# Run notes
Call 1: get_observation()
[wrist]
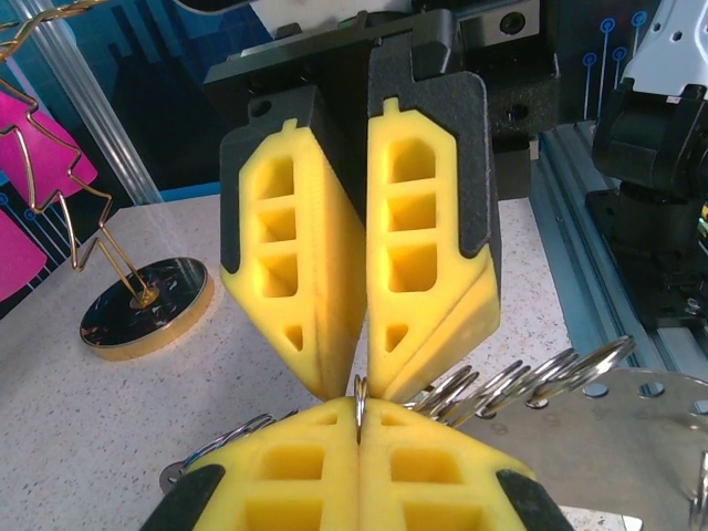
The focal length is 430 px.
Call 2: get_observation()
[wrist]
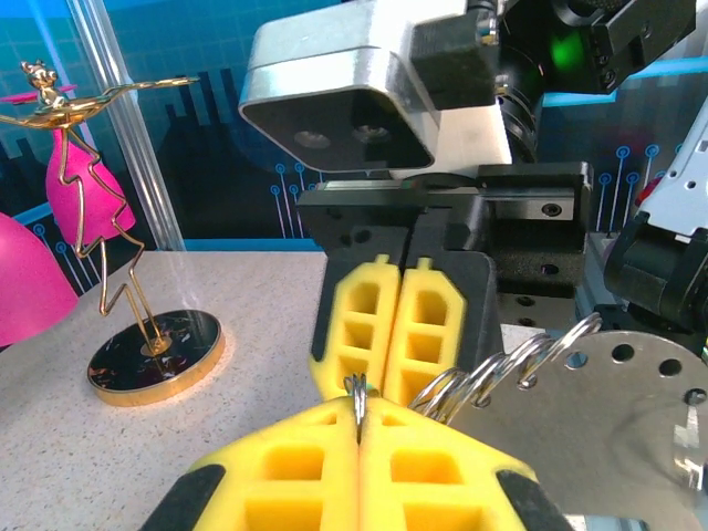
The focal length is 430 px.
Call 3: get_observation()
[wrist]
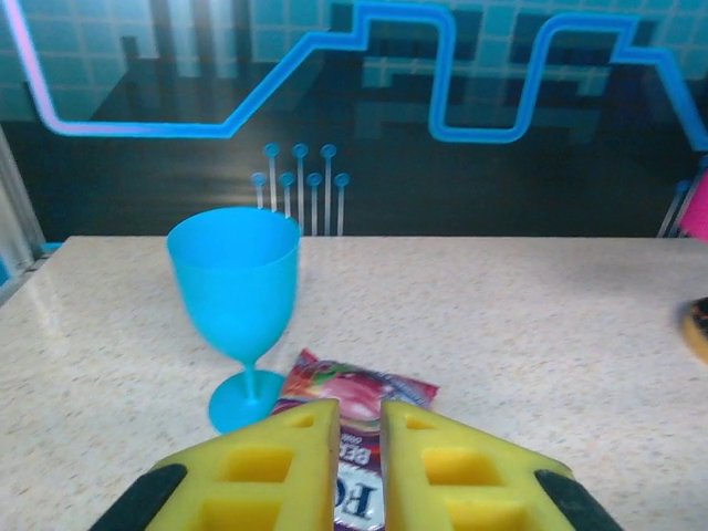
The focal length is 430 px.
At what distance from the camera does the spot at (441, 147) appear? Looking through the camera, the spot at (441, 147) is about 0.570 m away.
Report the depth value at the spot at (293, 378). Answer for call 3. In camera coordinates, the spot at (293, 378) has a depth of 0.358 m.
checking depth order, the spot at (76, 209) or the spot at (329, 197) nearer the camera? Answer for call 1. Of the spot at (76, 209) and the spot at (329, 197), the lower depth value goes to the spot at (329, 197).
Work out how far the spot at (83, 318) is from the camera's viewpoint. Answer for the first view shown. From where the picture was taken, the spot at (83, 318) is about 0.505 m away.
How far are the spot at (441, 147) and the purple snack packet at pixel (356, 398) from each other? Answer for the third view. Going straight from the spot at (441, 147) to the purple snack packet at pixel (356, 398) covers 0.366 m.
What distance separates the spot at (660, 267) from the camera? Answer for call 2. In camera coordinates, the spot at (660, 267) has a depth of 0.335 m.
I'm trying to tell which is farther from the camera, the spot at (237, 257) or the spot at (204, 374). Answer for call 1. Between the spot at (237, 257) and the spot at (204, 374), the one lying at greater depth is the spot at (204, 374).
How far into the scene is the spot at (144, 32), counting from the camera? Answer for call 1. Measured from the camera, the spot at (144, 32) is 0.669 m away.
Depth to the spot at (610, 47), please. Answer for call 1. Seen from the camera, the spot at (610, 47) lies at a depth of 0.571 m.
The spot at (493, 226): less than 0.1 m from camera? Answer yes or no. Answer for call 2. no
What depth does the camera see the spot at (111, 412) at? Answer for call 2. The distance from the camera to the spot at (111, 412) is 0.456 m.
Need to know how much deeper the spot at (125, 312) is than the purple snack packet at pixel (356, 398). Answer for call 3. How much farther the spot at (125, 312) is than the purple snack packet at pixel (356, 398) from the camera: 0.123 m.
